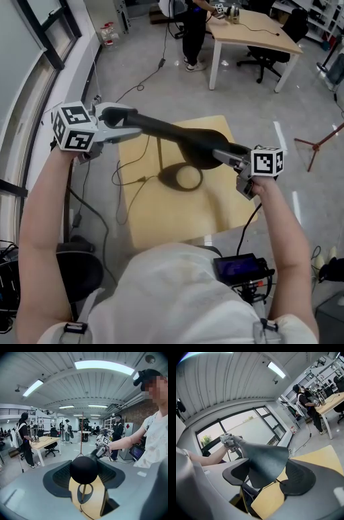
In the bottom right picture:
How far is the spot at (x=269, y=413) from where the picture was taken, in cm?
276 cm

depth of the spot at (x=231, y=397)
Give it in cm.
143 cm

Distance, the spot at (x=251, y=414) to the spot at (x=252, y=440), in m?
1.30 m

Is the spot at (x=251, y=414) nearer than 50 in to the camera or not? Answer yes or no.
no

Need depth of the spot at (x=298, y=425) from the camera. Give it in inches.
95 in

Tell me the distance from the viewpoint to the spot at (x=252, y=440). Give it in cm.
184 cm

